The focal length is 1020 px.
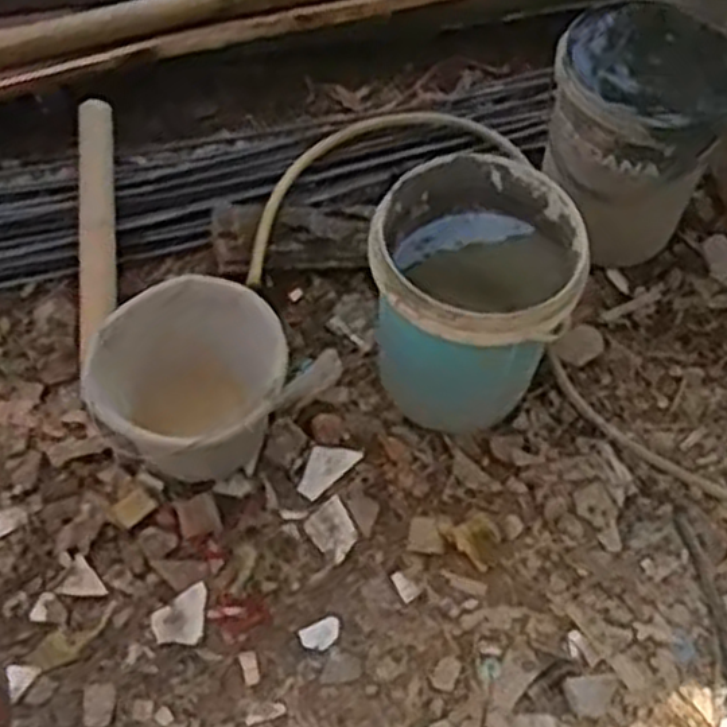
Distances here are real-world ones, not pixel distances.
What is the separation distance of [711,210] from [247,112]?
0.961 metres

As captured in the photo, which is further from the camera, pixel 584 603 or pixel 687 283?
pixel 687 283

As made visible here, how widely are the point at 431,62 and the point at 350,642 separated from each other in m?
1.191

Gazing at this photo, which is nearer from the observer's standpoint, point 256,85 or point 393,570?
point 393,570

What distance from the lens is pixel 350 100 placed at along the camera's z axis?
2138 millimetres

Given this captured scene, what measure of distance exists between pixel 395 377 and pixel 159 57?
2.657 feet

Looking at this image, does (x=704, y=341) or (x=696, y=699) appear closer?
(x=696, y=699)

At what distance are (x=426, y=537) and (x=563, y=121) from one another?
0.723 m

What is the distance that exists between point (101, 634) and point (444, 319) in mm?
710

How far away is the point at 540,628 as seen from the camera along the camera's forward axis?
1.556m

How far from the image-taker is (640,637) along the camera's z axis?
60.76 inches

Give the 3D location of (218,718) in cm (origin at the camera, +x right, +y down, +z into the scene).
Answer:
(-20.7, 50.9, 150.3)

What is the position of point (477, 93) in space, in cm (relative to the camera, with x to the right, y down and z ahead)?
(23.4, -55.5, 207.0)

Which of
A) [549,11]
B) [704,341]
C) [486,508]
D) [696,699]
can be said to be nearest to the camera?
[696,699]

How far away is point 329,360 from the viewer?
1.821m

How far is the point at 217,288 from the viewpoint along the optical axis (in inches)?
65.57

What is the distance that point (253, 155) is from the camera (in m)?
1.969

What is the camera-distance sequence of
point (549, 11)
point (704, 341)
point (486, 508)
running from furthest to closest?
point (549, 11)
point (704, 341)
point (486, 508)

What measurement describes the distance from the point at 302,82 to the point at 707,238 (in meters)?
0.875

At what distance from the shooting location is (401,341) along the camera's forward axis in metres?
1.701

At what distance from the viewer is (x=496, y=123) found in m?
2.026

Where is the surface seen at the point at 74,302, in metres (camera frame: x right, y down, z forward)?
(-0.525, -0.112, 1.881)

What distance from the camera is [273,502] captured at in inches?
65.89
